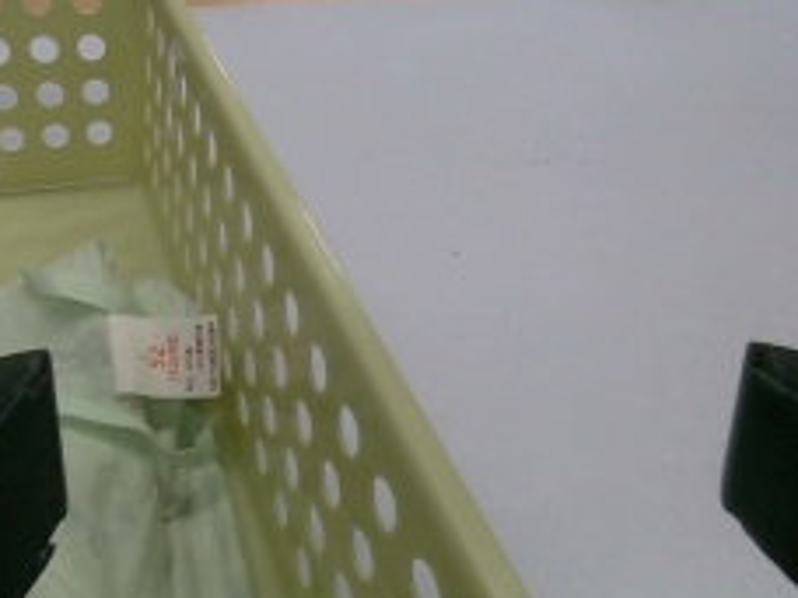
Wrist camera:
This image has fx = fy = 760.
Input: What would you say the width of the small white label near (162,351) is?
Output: 26 mm
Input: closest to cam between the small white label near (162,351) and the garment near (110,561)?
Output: The garment
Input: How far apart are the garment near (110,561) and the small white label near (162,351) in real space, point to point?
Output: 52 mm
